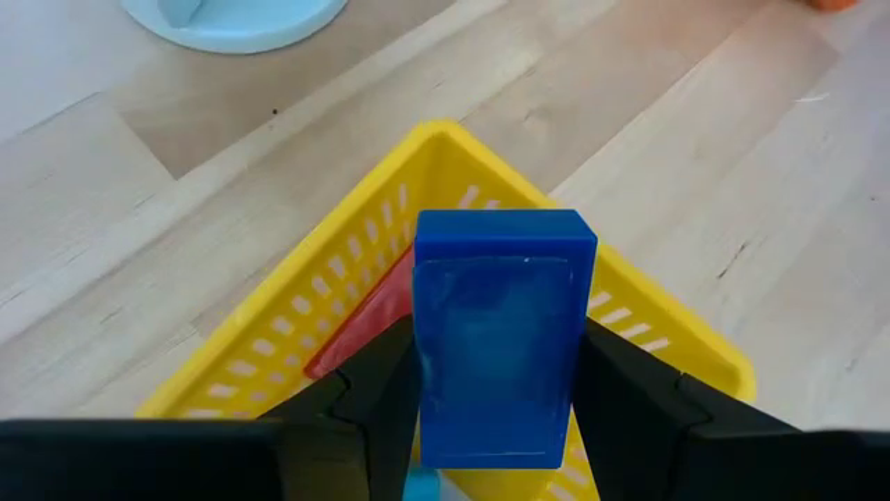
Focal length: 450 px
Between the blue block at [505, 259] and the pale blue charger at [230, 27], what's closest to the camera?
the blue block
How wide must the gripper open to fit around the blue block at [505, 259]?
approx. 3.3 centimeters
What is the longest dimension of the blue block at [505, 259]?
approx. 5.9 centimeters
